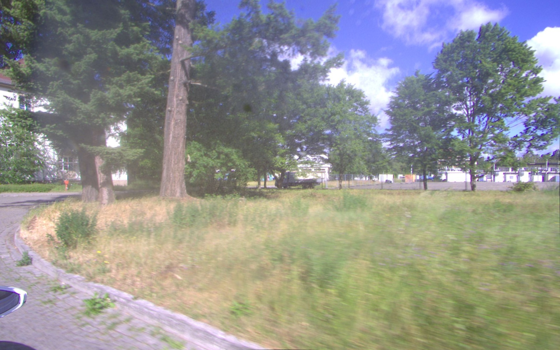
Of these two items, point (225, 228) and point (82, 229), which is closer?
point (82, 229)

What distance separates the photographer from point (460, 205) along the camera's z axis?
1155 cm

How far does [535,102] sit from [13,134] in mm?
44007

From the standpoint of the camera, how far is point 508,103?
1772 cm

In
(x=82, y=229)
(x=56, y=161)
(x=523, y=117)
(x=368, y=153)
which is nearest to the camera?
(x=82, y=229)

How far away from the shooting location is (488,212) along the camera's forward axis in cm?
959

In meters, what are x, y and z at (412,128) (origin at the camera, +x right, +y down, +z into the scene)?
(9.95, -3.76, 21.56)

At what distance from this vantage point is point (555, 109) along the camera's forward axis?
715 inches

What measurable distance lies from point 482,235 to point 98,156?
11722 millimetres

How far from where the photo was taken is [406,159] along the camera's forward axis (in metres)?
25.9

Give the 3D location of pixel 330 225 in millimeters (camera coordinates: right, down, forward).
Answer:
(1178, 1030, 6796)

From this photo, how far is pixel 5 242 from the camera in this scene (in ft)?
21.9

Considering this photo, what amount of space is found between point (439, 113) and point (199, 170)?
20.0 meters

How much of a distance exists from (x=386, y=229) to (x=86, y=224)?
6233mm

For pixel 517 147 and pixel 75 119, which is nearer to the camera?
pixel 75 119

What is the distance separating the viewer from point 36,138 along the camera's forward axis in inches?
1201

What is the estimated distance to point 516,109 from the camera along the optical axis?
1741 cm

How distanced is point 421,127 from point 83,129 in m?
20.4

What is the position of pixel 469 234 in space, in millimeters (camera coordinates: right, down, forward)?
(3233, 898, 4906)

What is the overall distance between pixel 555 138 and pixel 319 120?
51.6ft

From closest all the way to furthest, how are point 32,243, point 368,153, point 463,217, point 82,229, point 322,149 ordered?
1. point 82,229
2. point 32,243
3. point 463,217
4. point 368,153
5. point 322,149

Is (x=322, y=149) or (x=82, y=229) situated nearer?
(x=82, y=229)

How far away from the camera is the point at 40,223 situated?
810cm
